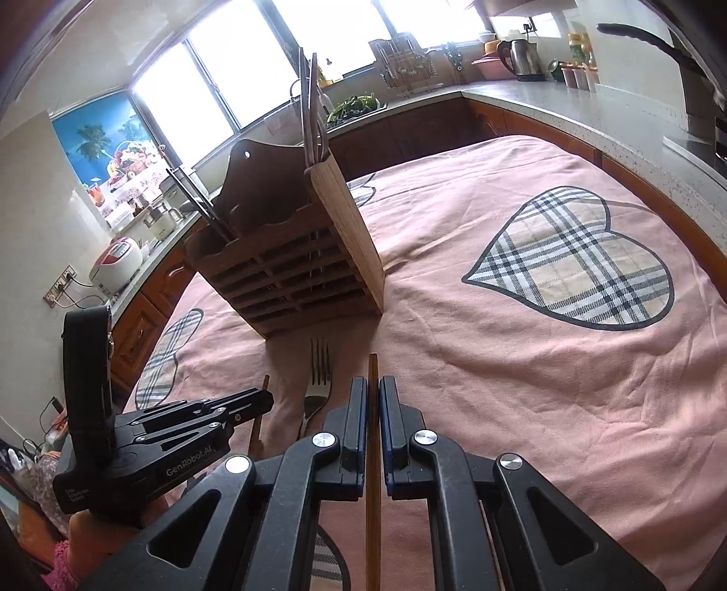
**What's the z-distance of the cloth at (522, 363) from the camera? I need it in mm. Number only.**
161

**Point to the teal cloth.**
No teal cloth in view.

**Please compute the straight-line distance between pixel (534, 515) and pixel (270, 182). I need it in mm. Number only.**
269

